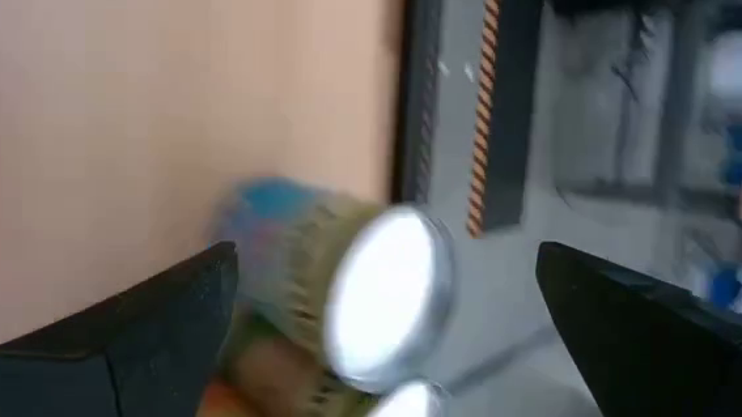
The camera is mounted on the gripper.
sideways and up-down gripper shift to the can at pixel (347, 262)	Left 0.5 inches, down 0.5 inches
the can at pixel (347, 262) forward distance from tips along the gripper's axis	0.8 inches
